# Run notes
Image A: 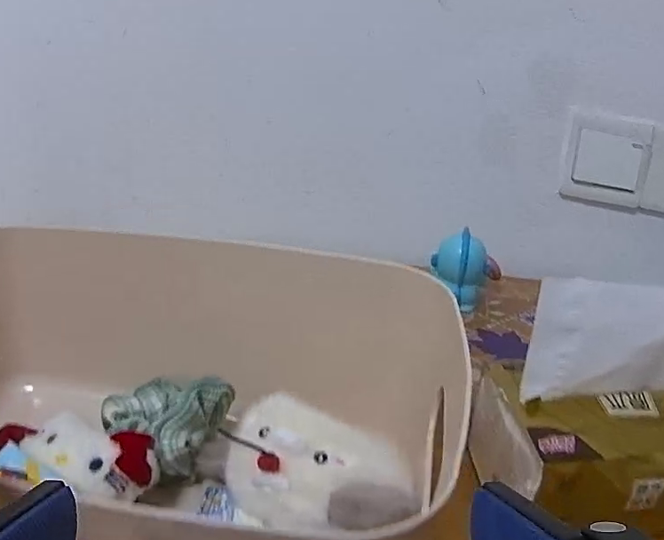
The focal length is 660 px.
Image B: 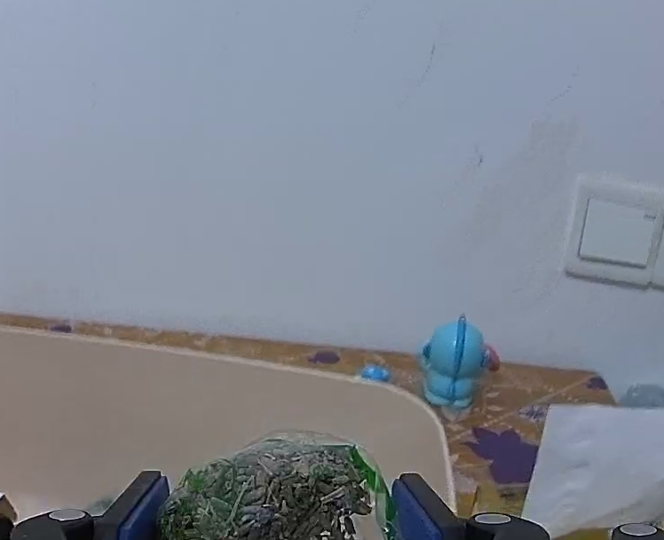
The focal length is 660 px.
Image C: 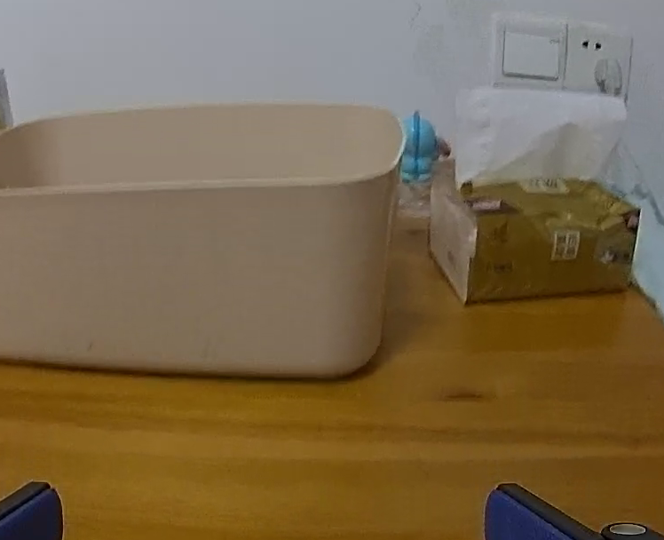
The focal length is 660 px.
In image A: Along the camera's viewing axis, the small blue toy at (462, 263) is 22 inches out.
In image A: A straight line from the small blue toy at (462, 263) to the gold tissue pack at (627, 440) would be 10 inches long.
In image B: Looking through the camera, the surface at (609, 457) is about 10 inches away.
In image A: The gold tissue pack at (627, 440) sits 12 inches from the camera.
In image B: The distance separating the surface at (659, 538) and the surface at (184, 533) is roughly 3 inches.
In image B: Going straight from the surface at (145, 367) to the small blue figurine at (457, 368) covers 10 inches.
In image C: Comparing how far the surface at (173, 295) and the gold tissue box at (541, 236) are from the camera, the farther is the gold tissue box at (541, 236).
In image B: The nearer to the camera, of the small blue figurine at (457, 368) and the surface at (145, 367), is the surface at (145, 367).
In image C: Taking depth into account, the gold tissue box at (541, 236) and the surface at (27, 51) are 25 inches apart.
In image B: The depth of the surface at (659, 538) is 3 inches.
